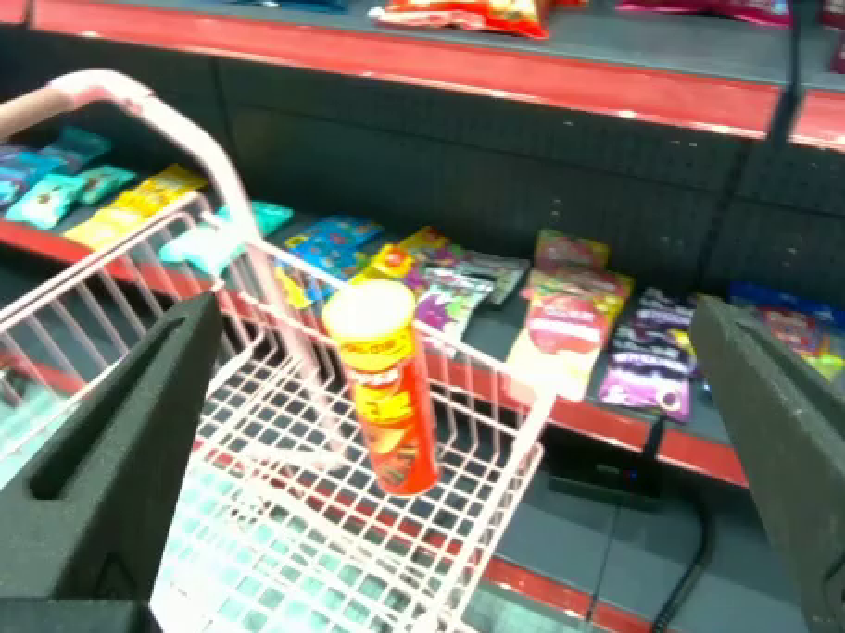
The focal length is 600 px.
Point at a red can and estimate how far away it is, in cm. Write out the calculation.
Pixel: (386, 400)
Opposite edges: (350, 391), (427, 380)
Size in the image = √((427 − 350)² + (391 − 380)²) = 78 px
Real size ≈ 6.2 cm
Distance = focal length × real size ÷ size in the image = 600 × 6.2 ÷ 78 = 47.7 cm
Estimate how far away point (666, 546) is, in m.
1.008
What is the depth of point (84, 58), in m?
1.098
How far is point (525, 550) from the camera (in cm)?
100.5
